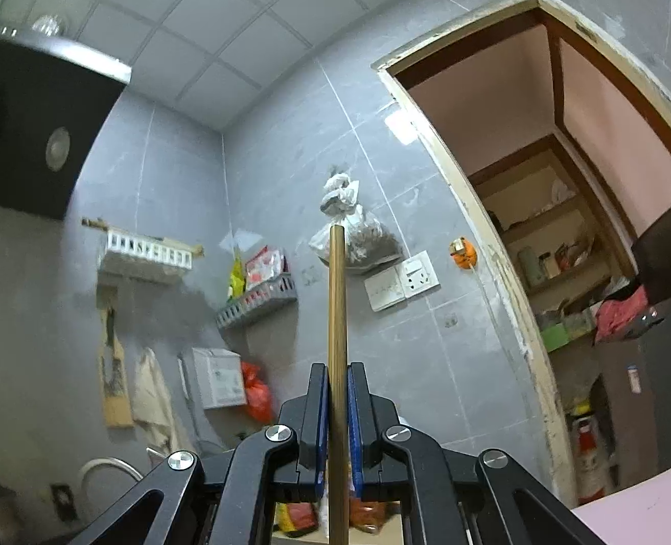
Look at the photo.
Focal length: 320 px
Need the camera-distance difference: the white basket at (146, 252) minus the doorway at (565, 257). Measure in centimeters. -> -86.1
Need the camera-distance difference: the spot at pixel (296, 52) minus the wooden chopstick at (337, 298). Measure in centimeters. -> 96.6
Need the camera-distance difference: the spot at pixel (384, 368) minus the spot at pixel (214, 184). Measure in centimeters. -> -48.0
